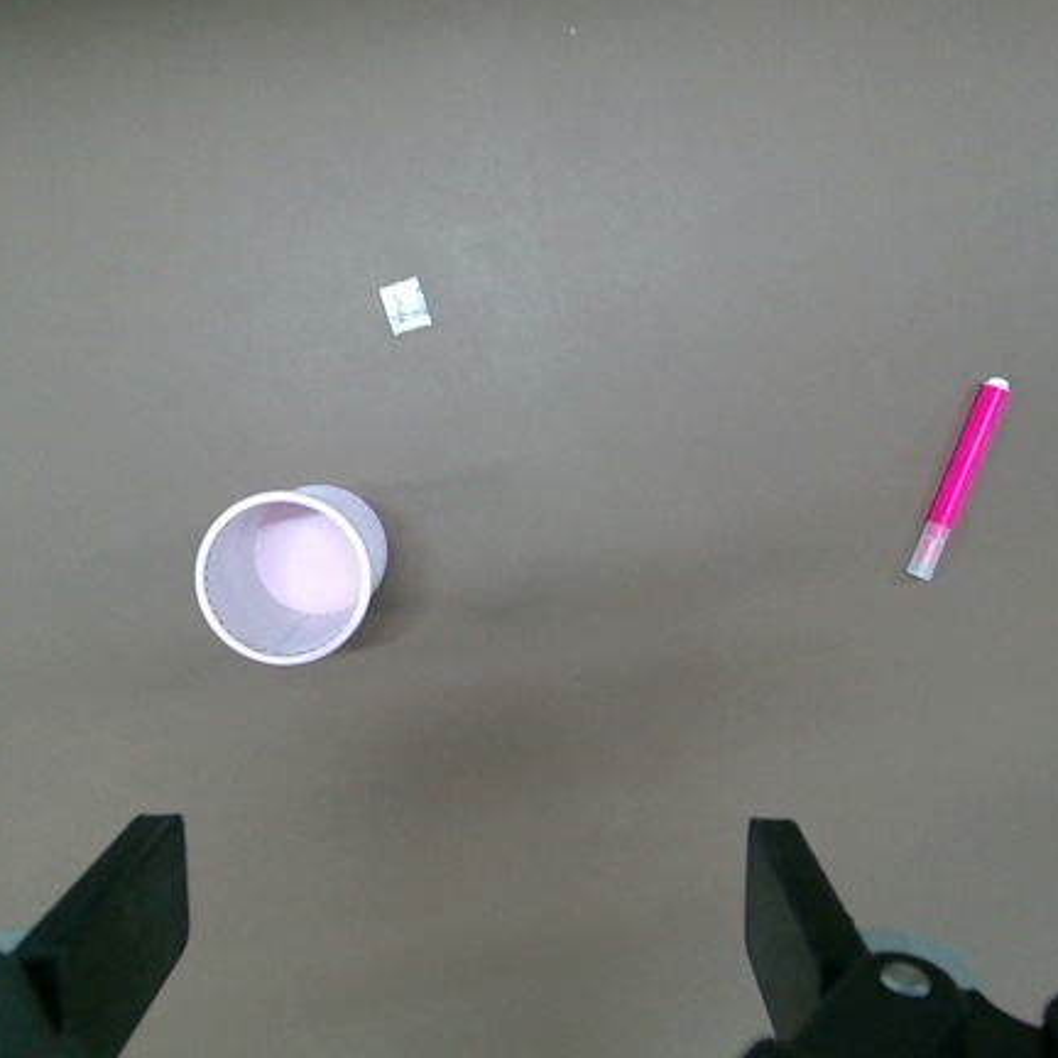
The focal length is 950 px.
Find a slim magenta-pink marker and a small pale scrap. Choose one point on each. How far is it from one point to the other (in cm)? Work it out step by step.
Slim magenta-pink marker: at (993, 397), depth ≈ 57.5 cm
Small pale scrap: at (405, 300), depth ≈ 56.2 cm
Gap across the image ≈ 36.0 cm
Depth gap = 57.5 - 56.2 = 1.3 cm
Total distance = sqrt(gap across the image^2 + depth gap^2) = sqrt(36.0^2 + 1.3^2) = 36.0 cm
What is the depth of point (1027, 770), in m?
0.605
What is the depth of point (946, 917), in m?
0.614
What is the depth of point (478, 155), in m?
0.555
